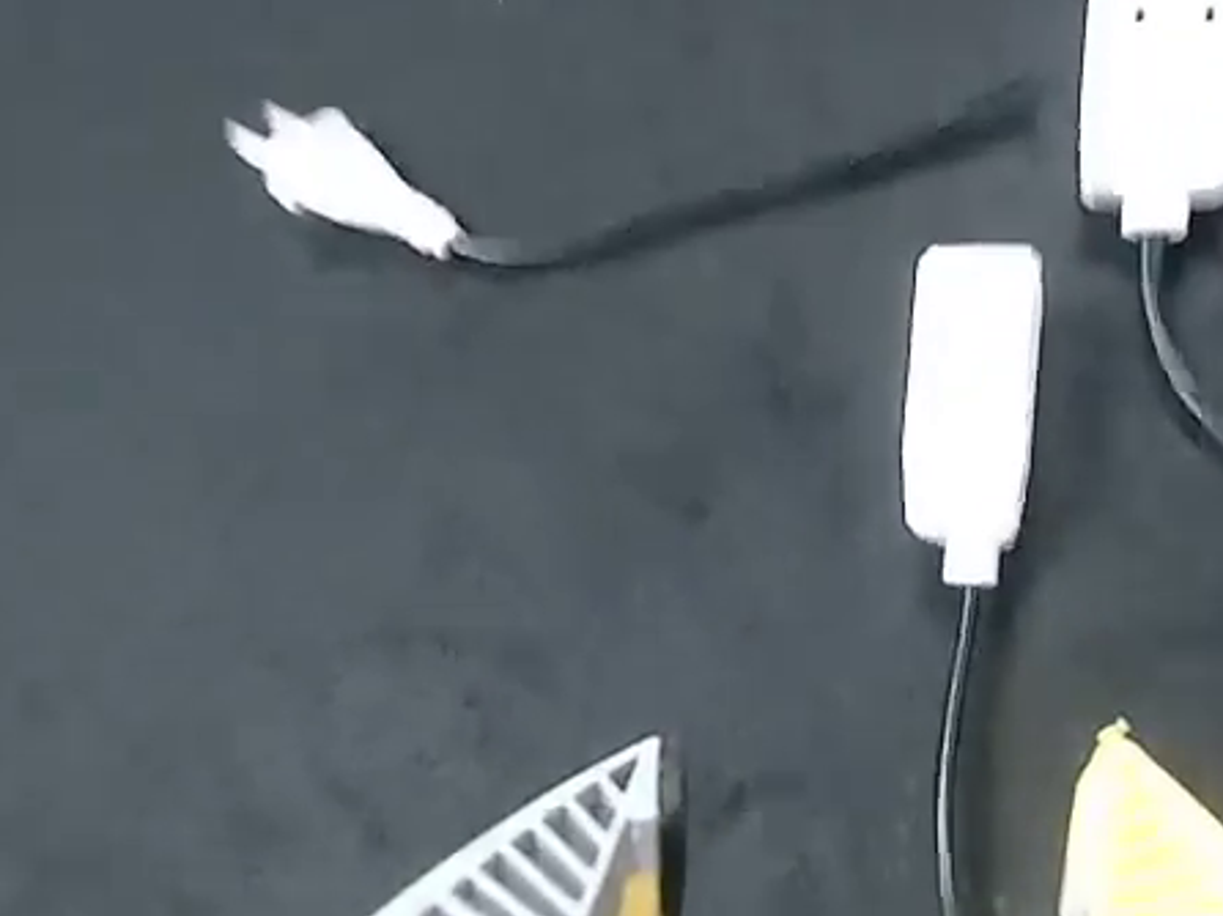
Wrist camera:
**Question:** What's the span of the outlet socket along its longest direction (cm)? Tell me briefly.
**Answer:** In the real world, the longest dimension of the outlet socket is about 5.6 centimetres.

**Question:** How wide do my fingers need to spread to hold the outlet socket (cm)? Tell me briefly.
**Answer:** The estimated width of the outlet socket is 2.1 centimetres.

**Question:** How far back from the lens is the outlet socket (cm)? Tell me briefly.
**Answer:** The outlet socket appears at a camera distance of 20.4 centimetres.

